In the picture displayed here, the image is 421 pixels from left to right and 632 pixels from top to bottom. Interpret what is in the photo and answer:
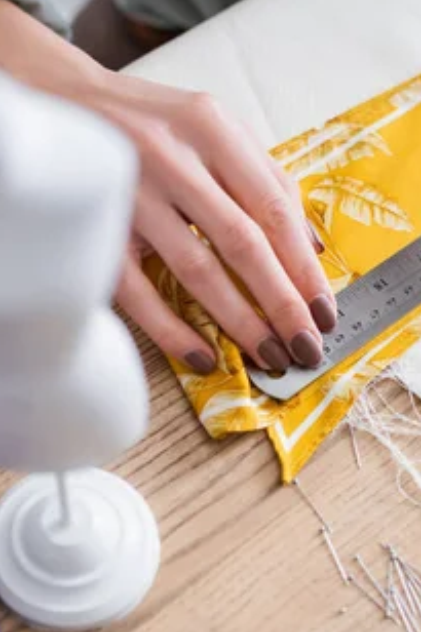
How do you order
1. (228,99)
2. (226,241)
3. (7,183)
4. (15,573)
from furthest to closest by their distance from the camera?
(228,99) → (226,241) → (15,573) → (7,183)

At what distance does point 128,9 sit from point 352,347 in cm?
53

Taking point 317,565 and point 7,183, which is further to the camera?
point 317,565

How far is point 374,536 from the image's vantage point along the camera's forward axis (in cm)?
49

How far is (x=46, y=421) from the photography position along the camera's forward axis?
13.2 inches

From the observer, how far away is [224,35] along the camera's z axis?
27.7 inches

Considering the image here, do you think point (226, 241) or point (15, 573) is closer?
point (15, 573)

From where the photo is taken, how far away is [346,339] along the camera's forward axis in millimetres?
562

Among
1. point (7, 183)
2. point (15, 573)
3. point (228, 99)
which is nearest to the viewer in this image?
point (7, 183)

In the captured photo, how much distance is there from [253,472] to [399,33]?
0.35 meters

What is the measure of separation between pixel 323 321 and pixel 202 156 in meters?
0.11

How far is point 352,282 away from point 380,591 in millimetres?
187

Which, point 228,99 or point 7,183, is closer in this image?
point 7,183

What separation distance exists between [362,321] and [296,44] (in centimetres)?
23

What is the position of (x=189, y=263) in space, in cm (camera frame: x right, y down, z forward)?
(-1, -3, 55)

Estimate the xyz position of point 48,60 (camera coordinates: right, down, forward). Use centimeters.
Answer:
(-9, -15, 62)

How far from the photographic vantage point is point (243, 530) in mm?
495

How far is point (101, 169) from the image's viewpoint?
0.27m

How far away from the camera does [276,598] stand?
1.55ft

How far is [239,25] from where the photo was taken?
71 centimetres

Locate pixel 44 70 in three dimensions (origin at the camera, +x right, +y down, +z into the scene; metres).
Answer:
(-0.09, -0.14, 0.61)

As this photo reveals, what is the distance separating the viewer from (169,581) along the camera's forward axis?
48cm

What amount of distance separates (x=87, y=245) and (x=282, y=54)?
45 centimetres
